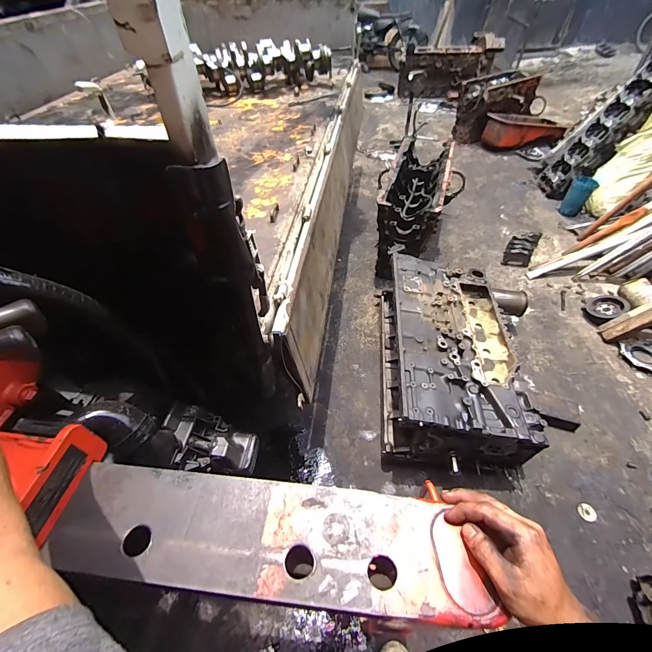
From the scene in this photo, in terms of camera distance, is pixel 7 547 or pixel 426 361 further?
pixel 426 361

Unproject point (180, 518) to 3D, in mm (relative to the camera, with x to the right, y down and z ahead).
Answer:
(-172, 227, 386)

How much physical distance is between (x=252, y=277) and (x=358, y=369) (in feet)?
3.824

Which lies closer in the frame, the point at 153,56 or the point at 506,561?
the point at 506,561

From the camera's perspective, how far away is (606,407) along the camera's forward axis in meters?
1.514

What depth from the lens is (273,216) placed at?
3.578 ft

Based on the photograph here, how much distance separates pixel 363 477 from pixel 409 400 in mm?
450

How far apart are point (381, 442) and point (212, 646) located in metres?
0.881

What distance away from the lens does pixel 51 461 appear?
1.232ft

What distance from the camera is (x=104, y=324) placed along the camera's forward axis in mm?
682

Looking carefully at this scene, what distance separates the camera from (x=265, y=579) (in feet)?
1.127

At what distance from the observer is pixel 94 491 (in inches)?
16.00

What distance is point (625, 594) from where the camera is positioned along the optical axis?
1.063m

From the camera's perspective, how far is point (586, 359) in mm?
1699

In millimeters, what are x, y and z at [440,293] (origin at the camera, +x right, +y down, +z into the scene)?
(551, -157, 1572)

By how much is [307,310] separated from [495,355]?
0.863m

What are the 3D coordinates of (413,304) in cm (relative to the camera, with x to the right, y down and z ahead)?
(39.8, -9.8, 148.7)

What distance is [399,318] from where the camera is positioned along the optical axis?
1417 millimetres

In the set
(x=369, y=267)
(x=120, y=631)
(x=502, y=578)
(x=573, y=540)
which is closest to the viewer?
(x=502, y=578)

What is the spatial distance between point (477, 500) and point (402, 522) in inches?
3.42

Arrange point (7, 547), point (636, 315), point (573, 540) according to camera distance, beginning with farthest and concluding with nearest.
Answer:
1. point (636, 315)
2. point (573, 540)
3. point (7, 547)

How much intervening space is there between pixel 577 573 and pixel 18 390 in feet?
5.592

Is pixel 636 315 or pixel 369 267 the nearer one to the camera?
pixel 636 315
